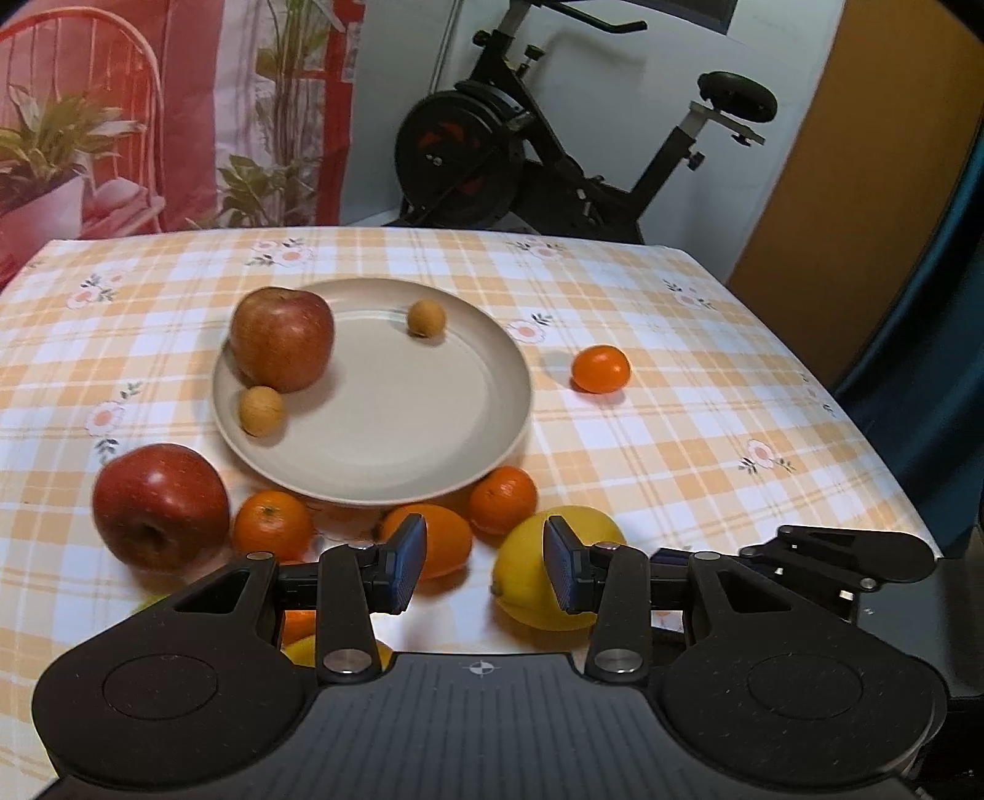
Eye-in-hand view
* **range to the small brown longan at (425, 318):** 12 inches
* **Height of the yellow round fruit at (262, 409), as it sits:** 1 inch
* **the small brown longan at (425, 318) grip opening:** 1 inch
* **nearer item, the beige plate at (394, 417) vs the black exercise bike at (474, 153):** The beige plate
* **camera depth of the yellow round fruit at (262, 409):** 9 inches
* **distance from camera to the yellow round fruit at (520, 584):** 7 inches
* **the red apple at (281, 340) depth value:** 9 inches
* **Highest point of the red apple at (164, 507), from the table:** 2 inches
